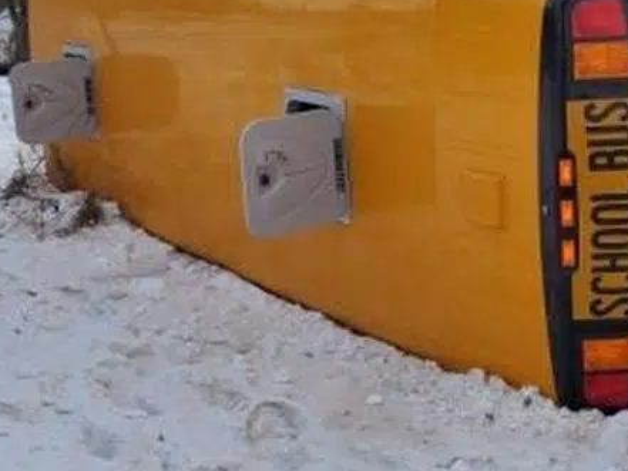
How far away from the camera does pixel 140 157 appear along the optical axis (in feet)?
26.5

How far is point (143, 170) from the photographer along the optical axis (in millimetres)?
8044

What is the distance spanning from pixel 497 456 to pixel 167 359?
5.74 feet

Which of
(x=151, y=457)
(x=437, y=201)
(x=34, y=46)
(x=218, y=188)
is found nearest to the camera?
(x=151, y=457)

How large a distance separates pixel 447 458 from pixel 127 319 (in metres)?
2.31

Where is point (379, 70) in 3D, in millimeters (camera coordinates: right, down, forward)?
(260, -663, 5377)

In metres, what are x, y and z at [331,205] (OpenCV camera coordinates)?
(0.07, -0.13, 5.67)

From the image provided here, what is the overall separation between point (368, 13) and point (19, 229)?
328cm

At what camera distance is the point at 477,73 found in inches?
185

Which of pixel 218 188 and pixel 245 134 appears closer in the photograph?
pixel 245 134

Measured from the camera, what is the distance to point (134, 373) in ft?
17.1

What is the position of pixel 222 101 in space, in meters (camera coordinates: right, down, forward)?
(-0.46, -0.68, 6.85)

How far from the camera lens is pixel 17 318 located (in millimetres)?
5970

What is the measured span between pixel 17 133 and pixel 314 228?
11.9 ft

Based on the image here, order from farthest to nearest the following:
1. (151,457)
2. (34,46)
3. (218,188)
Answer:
(34,46), (218,188), (151,457)

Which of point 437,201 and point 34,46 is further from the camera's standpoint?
point 34,46

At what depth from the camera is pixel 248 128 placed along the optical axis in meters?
5.50

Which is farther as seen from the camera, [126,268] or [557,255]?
[126,268]

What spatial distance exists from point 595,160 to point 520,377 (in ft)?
2.82

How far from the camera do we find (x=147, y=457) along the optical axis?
4169 mm

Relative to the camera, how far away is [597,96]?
423 cm

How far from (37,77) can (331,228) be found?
354cm

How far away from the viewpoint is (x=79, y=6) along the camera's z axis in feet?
29.6
